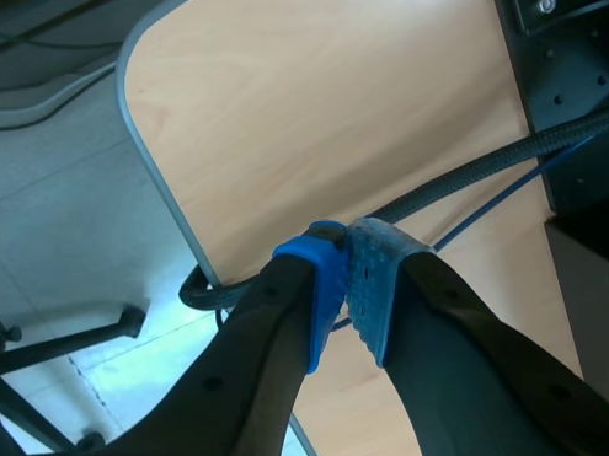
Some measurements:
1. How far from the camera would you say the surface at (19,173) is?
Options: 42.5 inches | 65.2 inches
42.5 inches
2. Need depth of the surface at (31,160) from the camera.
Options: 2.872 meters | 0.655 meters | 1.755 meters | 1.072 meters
1.072 meters
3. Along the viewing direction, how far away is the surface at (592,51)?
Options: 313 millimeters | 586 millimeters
313 millimeters
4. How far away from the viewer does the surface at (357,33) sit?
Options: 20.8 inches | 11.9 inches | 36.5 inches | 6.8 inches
11.9 inches
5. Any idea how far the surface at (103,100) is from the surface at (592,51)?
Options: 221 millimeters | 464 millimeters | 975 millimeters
975 millimeters
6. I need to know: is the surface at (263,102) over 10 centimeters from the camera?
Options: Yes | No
Yes
